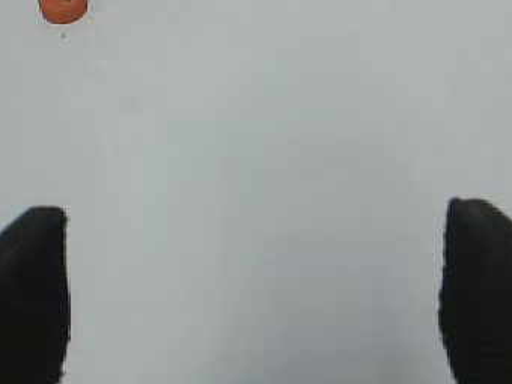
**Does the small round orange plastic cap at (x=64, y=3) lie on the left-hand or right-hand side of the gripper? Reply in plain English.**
Left for the small round orange plastic cap at (x=64, y=3).

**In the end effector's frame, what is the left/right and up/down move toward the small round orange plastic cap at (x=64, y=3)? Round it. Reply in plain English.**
The in-plane displacement from the gripper axis to the small round orange plastic cap at (x=64, y=3) amounts to 12 cm to the left and 6 cm down.

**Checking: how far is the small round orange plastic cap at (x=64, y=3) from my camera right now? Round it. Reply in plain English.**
That's 47 cm.

